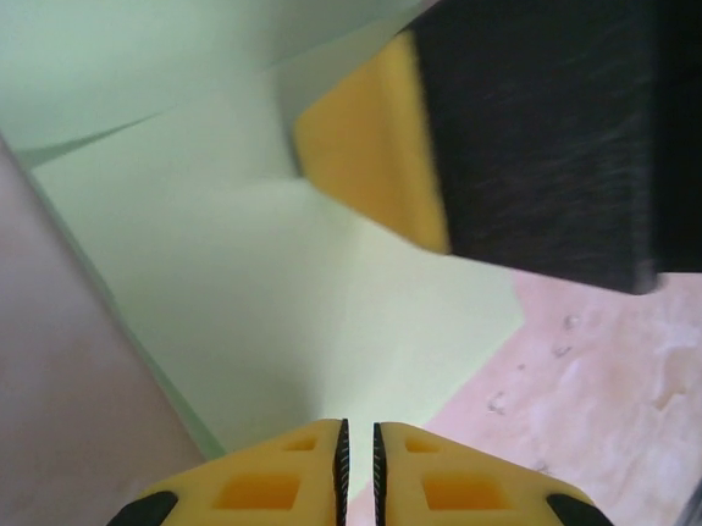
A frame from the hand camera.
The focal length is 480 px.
(1) Check whether the distance from the camera to the spot at pixel <611, 181> is below 2 inches.
A: Yes
B: No
Solution: B
(2) Estimate, in the real 3D scene, the distance from the spot at pixel <3, 367> to the spot at pixel <309, 37>.
A: 3.4 inches
B: 1.8 inches
Solution: A
(3) Depth check: is the spot at pixel <509, 410> in front of the spot at pixel <3, 367> from the camera's point of view?
A: Yes
B: No
Solution: B
(4) How far do you reckon the spot at pixel <116, 403> is from the spot at pixel <452, 86>?
A: 3.1 inches
B: 0.4 inches
C: 1.5 inches
D: 0.8 inches
Solution: A
(5) Estimate the real-world distance between the spot at pixel <611, 181> and the spot at pixel <518, 428>.
A: 2.8 inches
B: 4.4 inches
Solution: B
